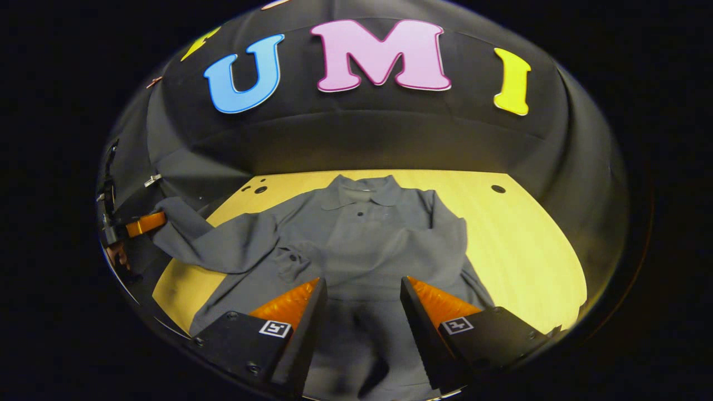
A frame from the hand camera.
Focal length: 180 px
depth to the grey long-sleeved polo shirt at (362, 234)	14in.
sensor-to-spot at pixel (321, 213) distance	17in.
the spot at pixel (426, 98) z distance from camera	15in.
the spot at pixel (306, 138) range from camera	21in.
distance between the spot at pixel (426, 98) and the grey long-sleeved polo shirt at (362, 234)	17in.
